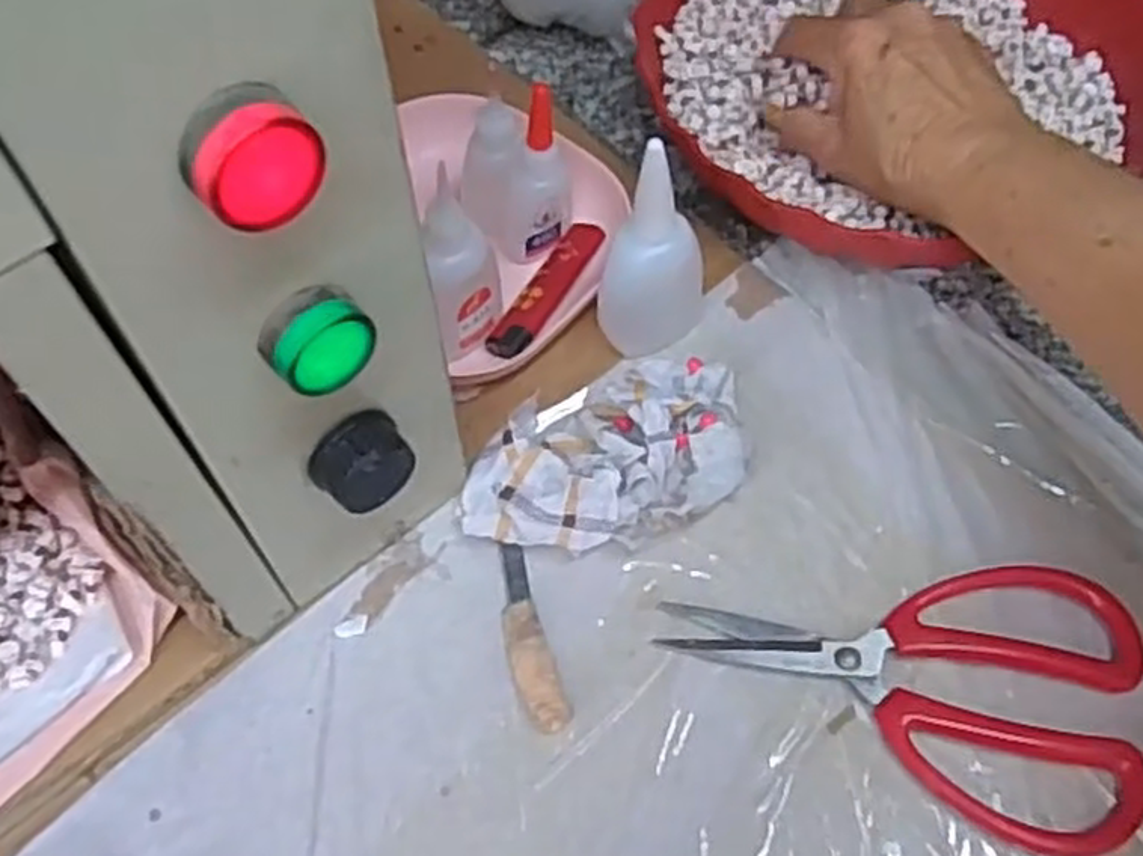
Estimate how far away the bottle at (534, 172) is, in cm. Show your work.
Opposite edges: (546, 84), (522, 263)
Real span: about 7.6 cm
Apparent span = sqrt((546 - 522)^2 + (263 - 84)^2) = 181 px
Focal length: about 1070 px
Distance = focal length * real span / apparent span = 1070 * 7.6 / 181 = 44.9 cm
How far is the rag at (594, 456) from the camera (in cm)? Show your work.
Opposite edges: (460, 524), (738, 411)
Real span: about 11.4 cm
Apparent span = sqrt((738 - 460)^2 + (524 - 411)^2) = 300 px
Distance = focal length * real span / apparent span = 1070 * 11.4 / 300 = 40.7 cm
